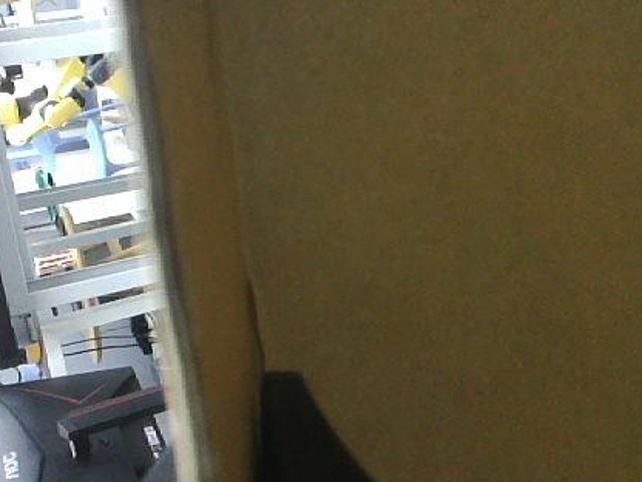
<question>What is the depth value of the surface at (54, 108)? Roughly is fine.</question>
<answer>2.7 m</answer>
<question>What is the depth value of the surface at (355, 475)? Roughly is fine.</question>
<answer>0.1 m</answer>
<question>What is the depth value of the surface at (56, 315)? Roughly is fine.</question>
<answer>1.6 m</answer>
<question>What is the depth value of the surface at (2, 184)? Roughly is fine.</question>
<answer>1.4 m</answer>
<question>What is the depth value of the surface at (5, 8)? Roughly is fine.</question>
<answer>3.0 m</answer>
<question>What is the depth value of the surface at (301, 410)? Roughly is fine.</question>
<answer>0.1 m</answer>
